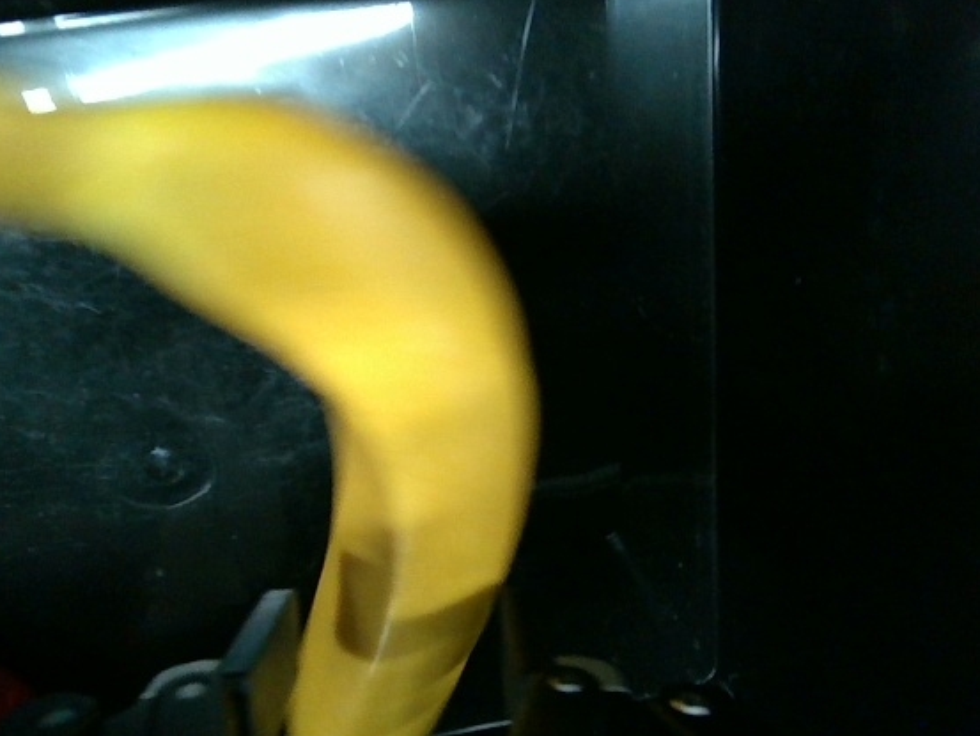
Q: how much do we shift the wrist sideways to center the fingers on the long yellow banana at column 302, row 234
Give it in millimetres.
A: Left: 12 mm
